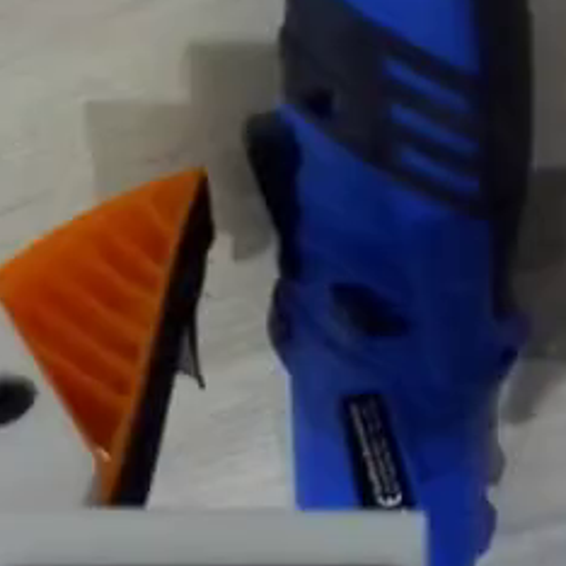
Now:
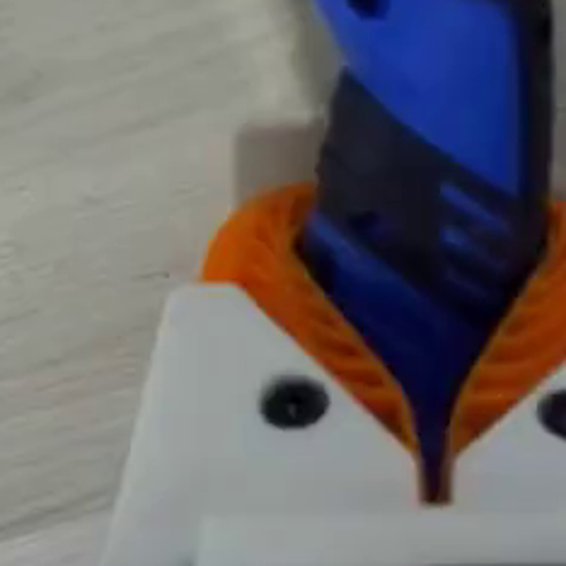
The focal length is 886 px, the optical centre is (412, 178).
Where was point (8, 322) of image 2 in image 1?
[26, 205]
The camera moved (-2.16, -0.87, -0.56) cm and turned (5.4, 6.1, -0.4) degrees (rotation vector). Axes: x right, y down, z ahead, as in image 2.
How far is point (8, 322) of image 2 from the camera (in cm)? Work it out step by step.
Match in image 1: (26, 205)
Lens distortion: small
Corrected for the turn = (26, 205) rotated by (-5.4, -6.1, 0.4) degrees = (-96, 290)
Disparity in x = -96 - 8 = -104 px
Pixels from centre = -96 - 412 = -508 px
Depth = (focal length * move right - pixels from centre * move ahead) / disparity = (886 * (-2.16) - (-508) * (-0.56)) / (-104) = (-1913.76 - 284.48) / (-104) = -2198.24 / (-104) = 21.1 cm
